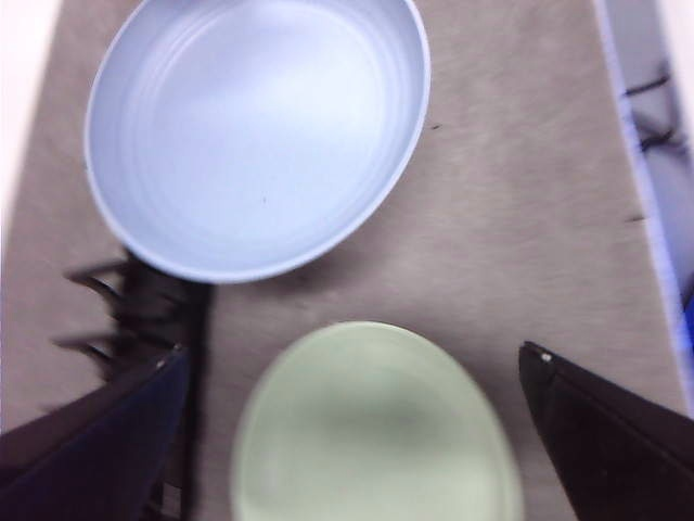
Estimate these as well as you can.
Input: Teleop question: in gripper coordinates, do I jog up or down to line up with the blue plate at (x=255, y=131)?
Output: up
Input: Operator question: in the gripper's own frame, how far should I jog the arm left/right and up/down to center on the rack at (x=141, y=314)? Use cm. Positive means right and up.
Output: [-19.5, -13.1]
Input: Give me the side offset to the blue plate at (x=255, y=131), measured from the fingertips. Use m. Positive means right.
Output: -0.063
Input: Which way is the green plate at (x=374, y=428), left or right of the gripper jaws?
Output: right
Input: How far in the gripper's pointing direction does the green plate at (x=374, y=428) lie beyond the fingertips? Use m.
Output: 0.164
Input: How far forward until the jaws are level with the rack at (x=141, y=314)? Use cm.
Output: 29.1
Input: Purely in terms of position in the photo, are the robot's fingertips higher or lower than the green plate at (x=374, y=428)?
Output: higher
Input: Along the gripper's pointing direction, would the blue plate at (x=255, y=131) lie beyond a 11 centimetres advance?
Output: yes
